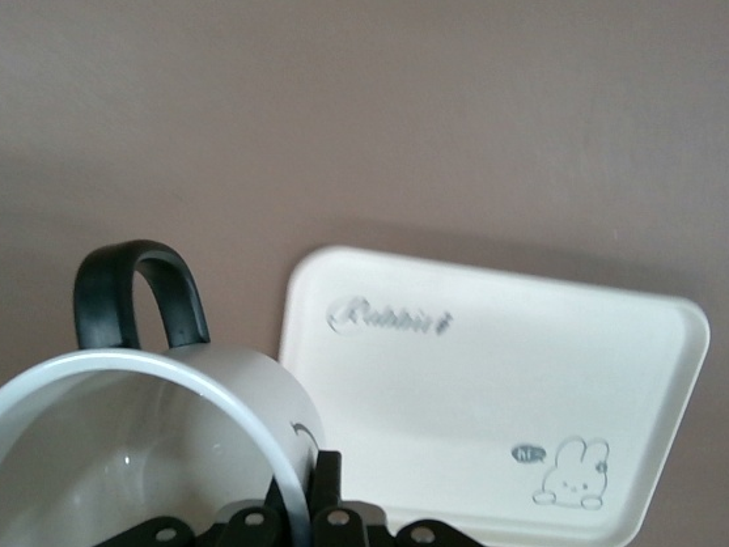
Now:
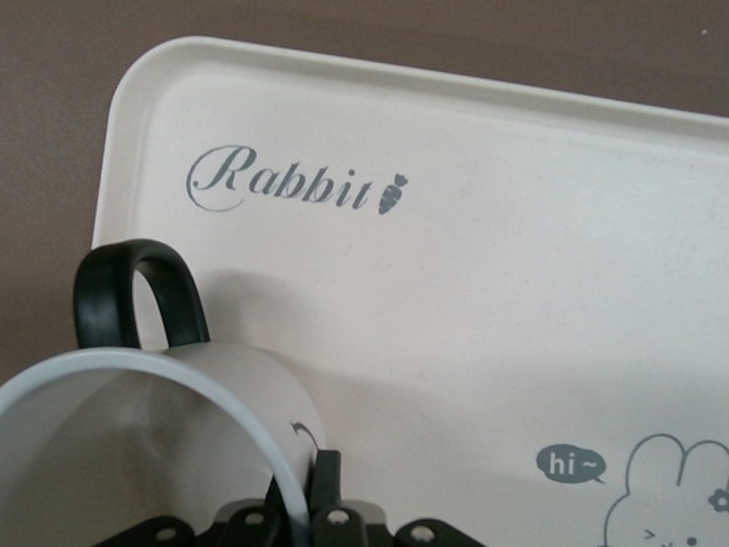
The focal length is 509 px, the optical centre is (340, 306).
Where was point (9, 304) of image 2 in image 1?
hidden
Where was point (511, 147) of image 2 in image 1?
[508, 297]
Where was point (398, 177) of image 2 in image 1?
[446, 314]
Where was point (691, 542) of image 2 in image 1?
[585, 487]
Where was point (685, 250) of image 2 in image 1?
[595, 348]
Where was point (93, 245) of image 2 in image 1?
[280, 358]
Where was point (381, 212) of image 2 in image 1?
[438, 334]
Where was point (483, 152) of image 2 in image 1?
[493, 300]
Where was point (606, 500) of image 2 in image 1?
[544, 470]
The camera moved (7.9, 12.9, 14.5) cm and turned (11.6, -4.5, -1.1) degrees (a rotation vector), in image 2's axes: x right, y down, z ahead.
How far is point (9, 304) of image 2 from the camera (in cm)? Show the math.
Match in image 1: hidden, so can't triangulate
Estimated depth ≈ 21.0 cm
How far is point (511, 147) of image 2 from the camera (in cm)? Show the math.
Match in image 1: (508, 297)
Lens distortion: small
With the camera's turn undone = (508, 297) rotated by (-11.6, 4.5, 1.1) degrees = (556, 406)
Shift in y = 406 − 147 = 259 px
Pixels from centre = 406 − 306 = 100 px
Depth = (focal length × move down − pixels from centre × move ahead) ÷ shift = (509 × 12.9 − 100 × 14.5) ÷ 259 = (6566.1 − 1450) ÷ 259 = 5116.1 ÷ 259 = 19.8 cm
